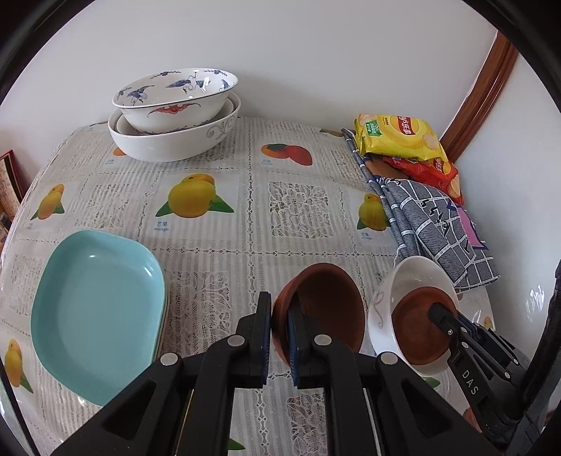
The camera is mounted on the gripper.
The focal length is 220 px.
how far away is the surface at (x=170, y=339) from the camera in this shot about 0.158 metres
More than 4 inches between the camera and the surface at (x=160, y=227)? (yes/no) yes
